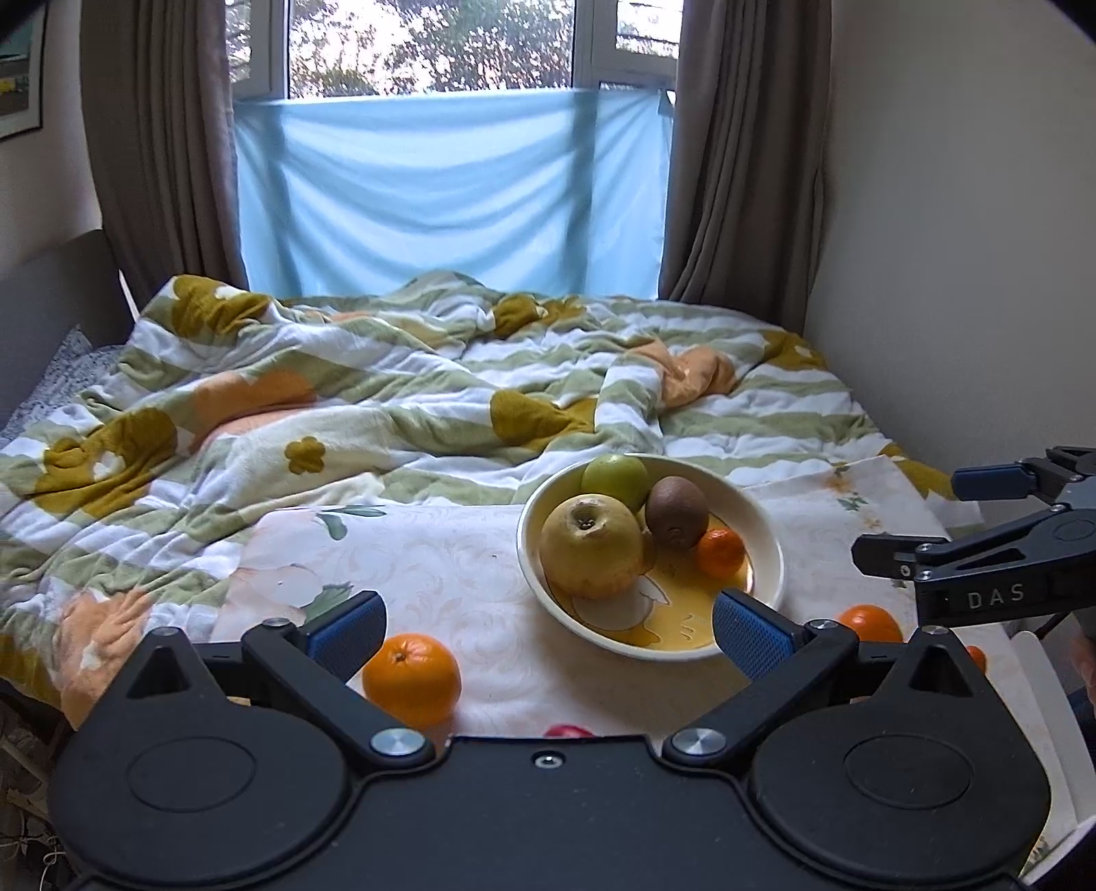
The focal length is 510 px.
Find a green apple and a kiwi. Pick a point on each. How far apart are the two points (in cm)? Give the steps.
Green apple: at (622, 478), depth: about 38.3 cm
Kiwi: at (675, 512), depth: about 36.8 cm
Gap across the image: about 4.5 cm
Depth gap = 38.3 - 36.8 = 1.5 cm
Straight-line distance = sqrt(gap across the image^2 + depth gap^2) = sqrt(4.5^2 + 1.5^2) = 4.7 cm
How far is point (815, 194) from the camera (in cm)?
111.0
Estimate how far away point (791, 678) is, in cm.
7.5
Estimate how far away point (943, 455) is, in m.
0.839
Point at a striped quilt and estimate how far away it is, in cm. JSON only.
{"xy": [238, 406], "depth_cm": 77.8}
